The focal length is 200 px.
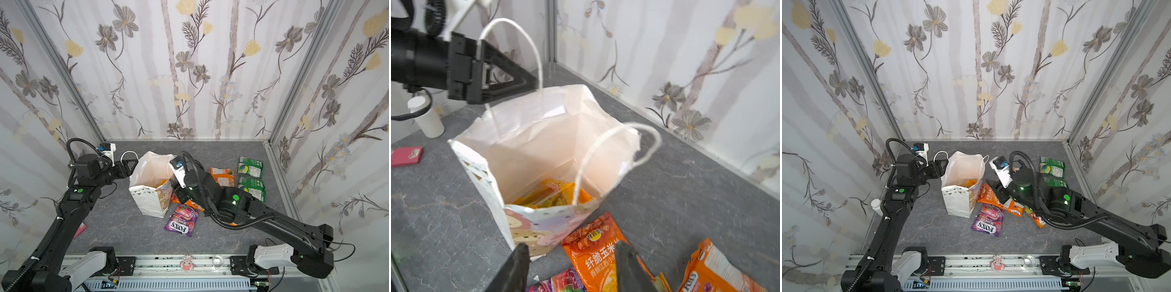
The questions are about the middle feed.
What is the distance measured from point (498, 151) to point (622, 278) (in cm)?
26.8

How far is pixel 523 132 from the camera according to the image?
317mm

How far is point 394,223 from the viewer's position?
402 millimetres

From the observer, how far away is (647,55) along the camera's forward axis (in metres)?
0.622

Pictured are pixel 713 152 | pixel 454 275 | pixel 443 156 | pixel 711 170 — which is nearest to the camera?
pixel 454 275

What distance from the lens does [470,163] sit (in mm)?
226

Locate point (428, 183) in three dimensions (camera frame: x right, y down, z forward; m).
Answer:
(-0.384, 0.086, 0.461)

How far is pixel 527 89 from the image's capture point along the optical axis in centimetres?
26.0

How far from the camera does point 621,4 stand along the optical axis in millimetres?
588

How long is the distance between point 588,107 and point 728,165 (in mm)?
534

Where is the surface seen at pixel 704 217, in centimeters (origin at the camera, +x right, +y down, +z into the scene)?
(28.1, 15.9, 50.2)

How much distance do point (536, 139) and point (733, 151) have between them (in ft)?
1.899

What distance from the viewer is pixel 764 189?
593 millimetres

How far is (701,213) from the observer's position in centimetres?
50.8

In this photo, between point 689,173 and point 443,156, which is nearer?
point 443,156

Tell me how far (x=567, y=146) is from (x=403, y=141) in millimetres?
483

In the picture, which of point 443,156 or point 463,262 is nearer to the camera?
point 463,262

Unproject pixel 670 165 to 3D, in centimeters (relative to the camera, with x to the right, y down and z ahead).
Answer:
(23.6, 5.1, 58.2)

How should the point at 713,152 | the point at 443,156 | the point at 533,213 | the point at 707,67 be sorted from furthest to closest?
the point at 713,152, the point at 707,67, the point at 443,156, the point at 533,213

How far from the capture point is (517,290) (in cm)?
7.7

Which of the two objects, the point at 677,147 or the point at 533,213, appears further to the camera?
the point at 677,147

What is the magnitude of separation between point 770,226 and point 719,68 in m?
0.376

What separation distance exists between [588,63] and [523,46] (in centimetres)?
25.3
